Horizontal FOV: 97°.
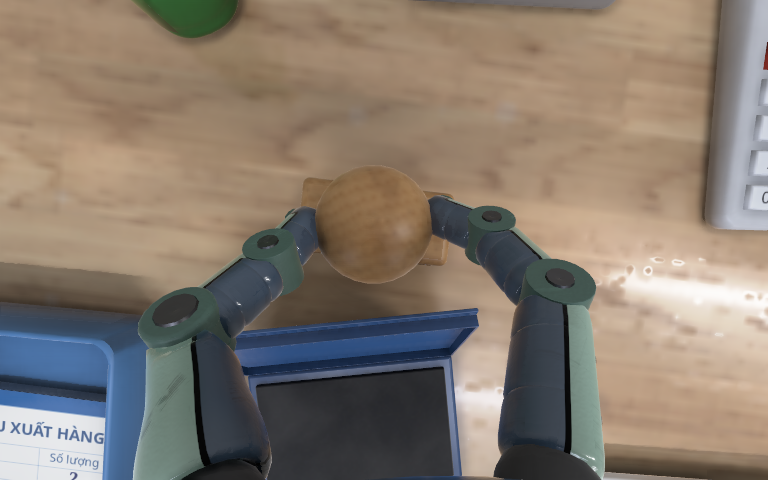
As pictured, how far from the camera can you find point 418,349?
17.9 centimetres

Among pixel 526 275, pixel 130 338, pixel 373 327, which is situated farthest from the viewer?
pixel 130 338

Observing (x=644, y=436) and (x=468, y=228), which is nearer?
(x=468, y=228)

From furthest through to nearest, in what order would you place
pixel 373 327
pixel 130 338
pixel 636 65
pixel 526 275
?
pixel 636 65 > pixel 130 338 > pixel 373 327 > pixel 526 275

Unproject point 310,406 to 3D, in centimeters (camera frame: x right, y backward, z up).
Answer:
(-3.9, -17.9, -8.8)

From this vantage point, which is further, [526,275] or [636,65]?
[636,65]

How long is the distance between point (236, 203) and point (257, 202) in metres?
0.011

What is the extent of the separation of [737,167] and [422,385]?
19.4 cm

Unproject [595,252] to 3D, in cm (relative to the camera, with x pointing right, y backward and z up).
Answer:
(11.6, -18.7, -0.7)

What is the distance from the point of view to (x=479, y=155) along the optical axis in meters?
0.184

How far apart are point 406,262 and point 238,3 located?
18.1 centimetres

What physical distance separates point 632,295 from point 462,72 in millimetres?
154

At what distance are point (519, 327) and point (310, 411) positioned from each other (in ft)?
0.514

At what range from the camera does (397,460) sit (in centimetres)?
18.1

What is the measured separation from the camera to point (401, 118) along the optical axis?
18.3cm

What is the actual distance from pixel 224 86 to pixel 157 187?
6.5cm

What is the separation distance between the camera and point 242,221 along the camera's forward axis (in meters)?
0.185

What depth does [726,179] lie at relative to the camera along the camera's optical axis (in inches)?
6.84

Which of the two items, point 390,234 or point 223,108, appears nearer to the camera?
point 390,234

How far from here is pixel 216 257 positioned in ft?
0.611

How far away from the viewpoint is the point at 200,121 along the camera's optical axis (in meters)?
0.182

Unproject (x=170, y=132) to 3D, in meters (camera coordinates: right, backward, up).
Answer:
(-0.114, -0.182, 0.058)

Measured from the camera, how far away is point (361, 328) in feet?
0.393
